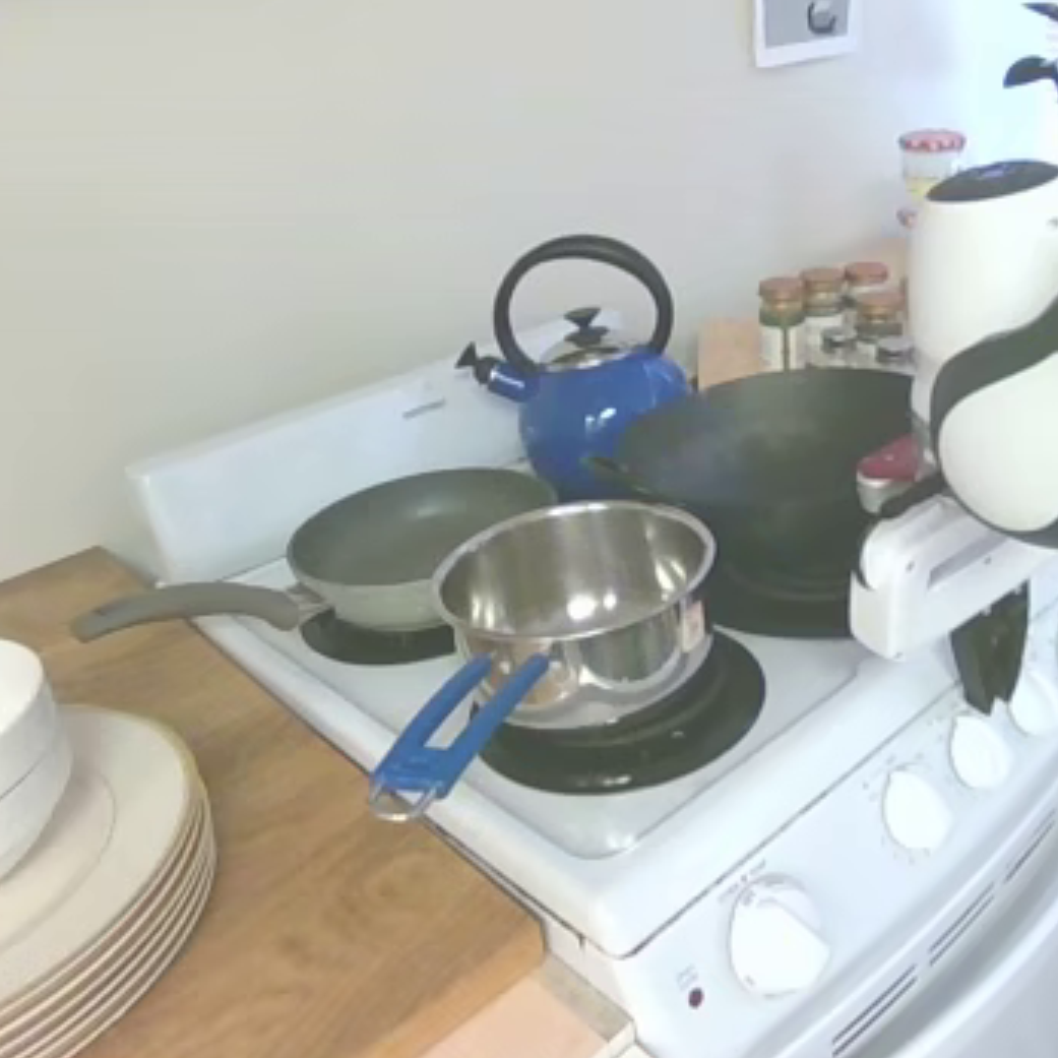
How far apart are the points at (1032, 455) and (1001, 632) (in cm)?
26.9
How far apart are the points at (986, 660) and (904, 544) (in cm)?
14.0
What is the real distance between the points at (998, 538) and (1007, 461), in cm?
19.8
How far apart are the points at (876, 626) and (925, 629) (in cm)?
3.0
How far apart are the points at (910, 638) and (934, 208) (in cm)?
23.6
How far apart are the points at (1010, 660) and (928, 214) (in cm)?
30.3
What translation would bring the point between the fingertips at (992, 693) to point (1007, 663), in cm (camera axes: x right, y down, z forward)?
0.4, -2.4, -2.2
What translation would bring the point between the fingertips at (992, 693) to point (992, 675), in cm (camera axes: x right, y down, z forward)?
-0.7, -1.8, -2.8
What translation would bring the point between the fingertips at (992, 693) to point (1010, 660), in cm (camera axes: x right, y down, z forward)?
0.6, -2.6, -2.1
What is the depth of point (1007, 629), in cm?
73.1
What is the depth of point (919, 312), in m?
0.623
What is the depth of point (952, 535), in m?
0.652
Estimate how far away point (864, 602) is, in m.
0.662
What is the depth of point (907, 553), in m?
0.636
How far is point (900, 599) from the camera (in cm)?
64.5
